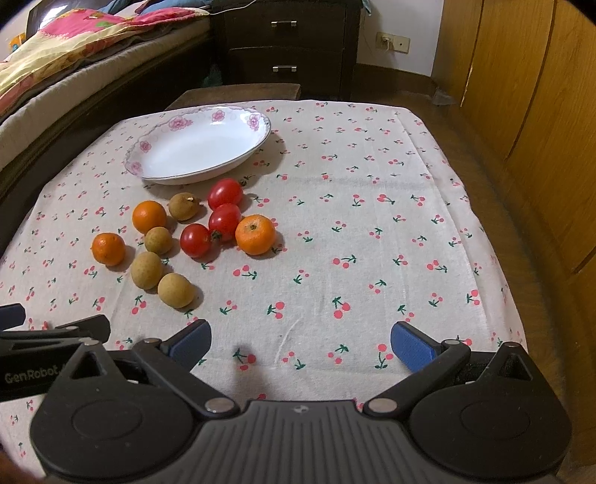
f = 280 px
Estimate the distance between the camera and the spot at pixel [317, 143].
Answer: 33.9 cm
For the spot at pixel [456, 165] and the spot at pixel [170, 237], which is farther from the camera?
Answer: The spot at pixel [456, 165]
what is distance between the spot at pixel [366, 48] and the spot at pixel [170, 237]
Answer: 144.5 cm
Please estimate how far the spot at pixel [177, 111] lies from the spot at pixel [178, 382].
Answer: 51.7 cm
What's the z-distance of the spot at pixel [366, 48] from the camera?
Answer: 109.5 cm
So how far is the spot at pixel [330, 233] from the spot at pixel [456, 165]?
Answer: 80.5 cm
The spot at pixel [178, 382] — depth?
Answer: 6.3 cm
